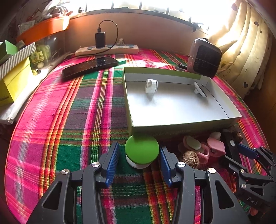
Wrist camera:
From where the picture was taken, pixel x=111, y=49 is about 33.7 cm away.
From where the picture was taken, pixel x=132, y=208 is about 8.2 cm away.
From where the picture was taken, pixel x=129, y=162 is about 10.9 cm away.
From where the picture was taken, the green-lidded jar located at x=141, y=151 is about 9.6 cm away.
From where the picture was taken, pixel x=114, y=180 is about 10.2 cm away.
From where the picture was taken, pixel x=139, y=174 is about 11.0 cm away.
